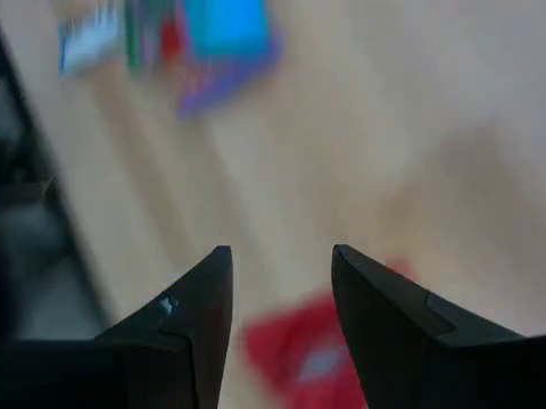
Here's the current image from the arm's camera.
If you stretched a string from the surface at (437, 261) straight to the surface at (421, 200), how long would it be in m? Just the number.
0.030

Is the surface at (313, 364) nearer the camera than the surface at (496, 173), or is it the reverse?
surface at (496, 173)

Please report the distance between the lens and the red candy @ (305, 340). (in m) Just the number.
0.205

